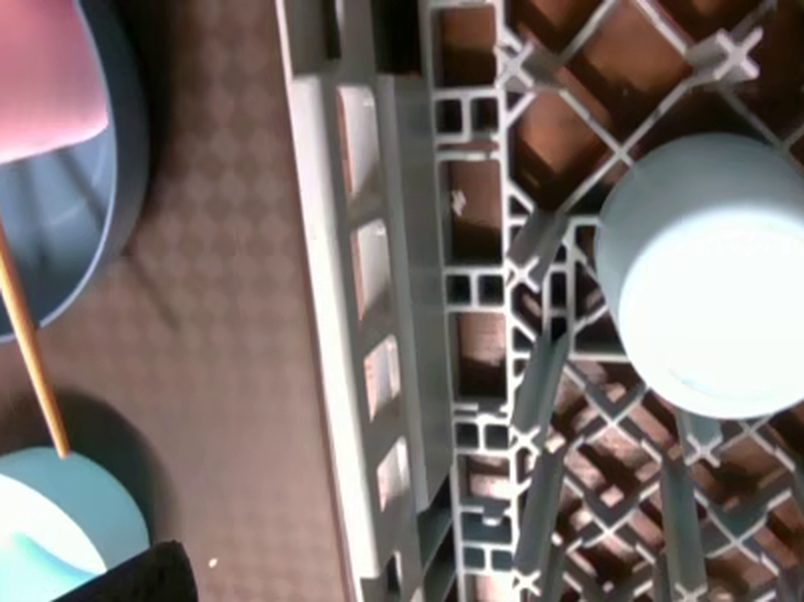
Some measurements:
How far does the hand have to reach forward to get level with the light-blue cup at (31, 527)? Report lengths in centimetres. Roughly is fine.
23

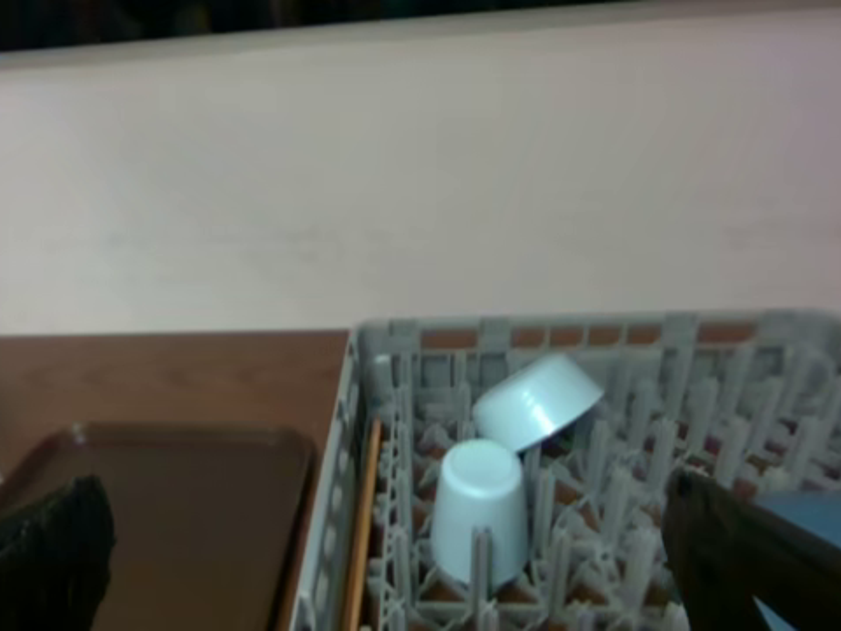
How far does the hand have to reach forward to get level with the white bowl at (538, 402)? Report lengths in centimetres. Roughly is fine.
32

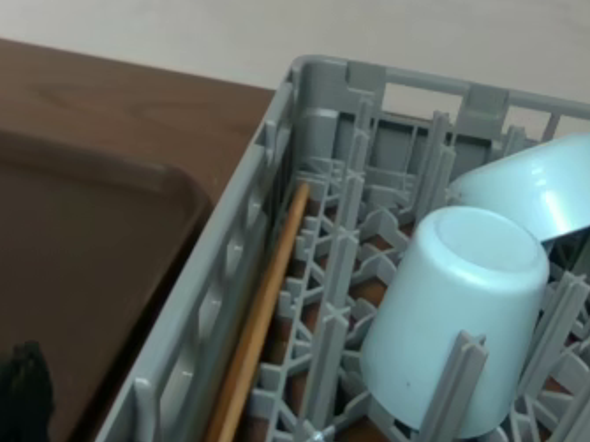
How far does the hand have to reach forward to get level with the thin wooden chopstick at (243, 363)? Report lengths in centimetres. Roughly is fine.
14

